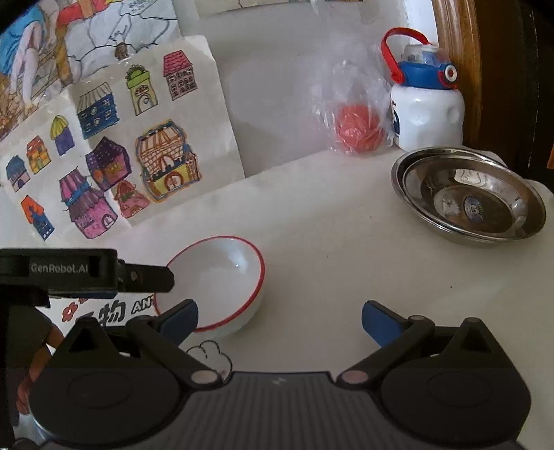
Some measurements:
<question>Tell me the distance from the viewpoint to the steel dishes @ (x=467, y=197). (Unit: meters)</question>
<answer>0.214</answer>
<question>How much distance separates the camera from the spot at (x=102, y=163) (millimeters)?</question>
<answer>272</answer>
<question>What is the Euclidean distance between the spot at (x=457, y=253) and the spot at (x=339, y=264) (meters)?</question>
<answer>0.107</answer>
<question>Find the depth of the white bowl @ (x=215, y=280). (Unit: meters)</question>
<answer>0.206</answer>
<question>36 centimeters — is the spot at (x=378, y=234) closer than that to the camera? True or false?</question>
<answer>true</answer>
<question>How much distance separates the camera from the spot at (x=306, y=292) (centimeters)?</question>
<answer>19.6</answer>
